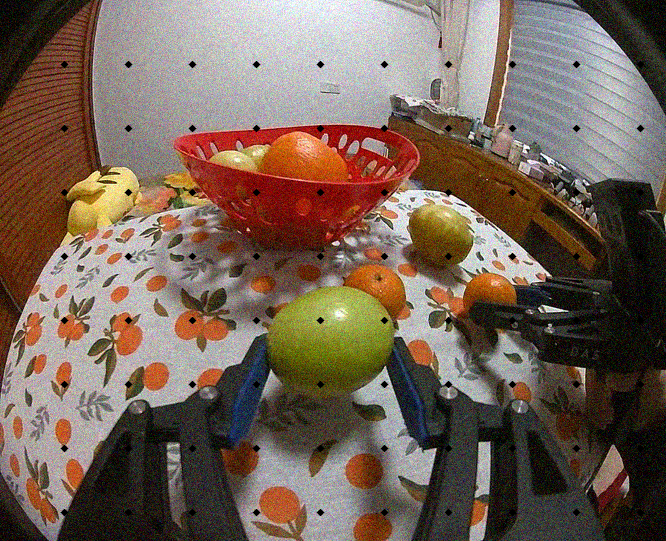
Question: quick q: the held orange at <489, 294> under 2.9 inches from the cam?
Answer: no

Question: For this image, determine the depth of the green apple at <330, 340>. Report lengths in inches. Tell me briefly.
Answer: 3.6 inches or so.

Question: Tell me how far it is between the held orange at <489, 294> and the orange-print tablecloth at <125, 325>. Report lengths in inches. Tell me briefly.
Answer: I'd say 11.3 inches.

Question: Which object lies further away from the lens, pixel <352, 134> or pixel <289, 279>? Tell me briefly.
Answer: Pixel <352, 134>, it's more distant.

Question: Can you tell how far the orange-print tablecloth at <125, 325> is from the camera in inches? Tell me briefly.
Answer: Roughly 6.0 inches from the viewpoint.

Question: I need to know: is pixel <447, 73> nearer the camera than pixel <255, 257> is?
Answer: no

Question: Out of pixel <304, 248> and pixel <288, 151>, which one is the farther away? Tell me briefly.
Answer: Pixel <304, 248> is deeper.

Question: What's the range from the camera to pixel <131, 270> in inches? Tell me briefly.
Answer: Close to 7.7 inches.

